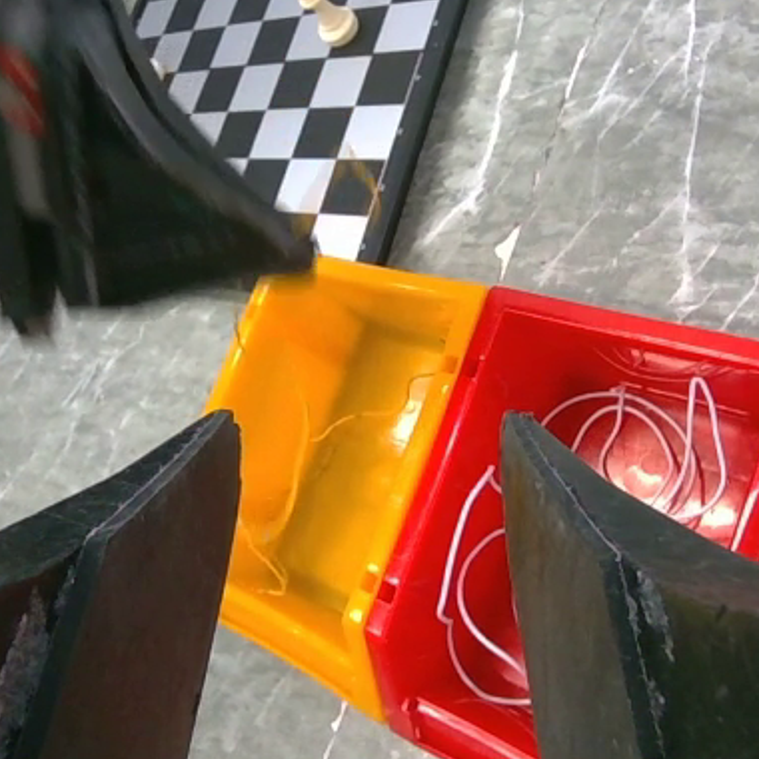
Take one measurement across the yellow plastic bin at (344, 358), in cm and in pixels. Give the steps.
Real size ≈ 17.6 cm
Edge pixels: (273, 649), (367, 267)
Size in pixels = √((367 − 273)² + (649 − 267)²) = 393 px
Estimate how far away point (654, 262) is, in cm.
36.5
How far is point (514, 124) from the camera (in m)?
0.432
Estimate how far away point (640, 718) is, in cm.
6.3
